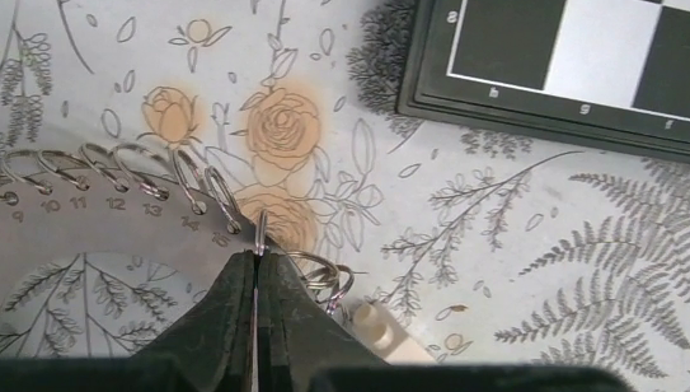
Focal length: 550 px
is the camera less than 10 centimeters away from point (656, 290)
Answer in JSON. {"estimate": false}
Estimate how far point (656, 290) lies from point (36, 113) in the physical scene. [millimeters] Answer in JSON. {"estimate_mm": 263}
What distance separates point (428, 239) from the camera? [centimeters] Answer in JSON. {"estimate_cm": 22.0}
